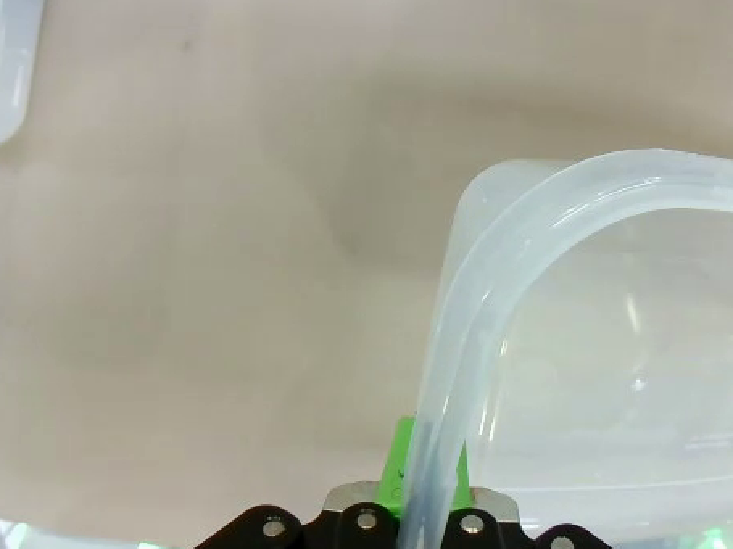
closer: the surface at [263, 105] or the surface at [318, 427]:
The surface at [263, 105]
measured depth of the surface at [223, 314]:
31.7 cm
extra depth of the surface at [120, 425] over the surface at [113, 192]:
4.9 cm
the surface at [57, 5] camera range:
25.3 cm
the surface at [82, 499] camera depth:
35.8 cm
